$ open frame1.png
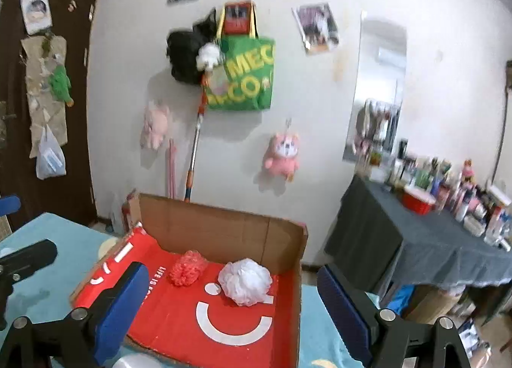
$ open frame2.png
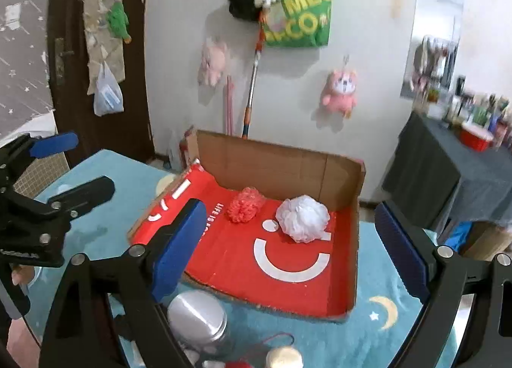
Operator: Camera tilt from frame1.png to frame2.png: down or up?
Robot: down
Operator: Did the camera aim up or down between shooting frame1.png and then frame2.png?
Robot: down
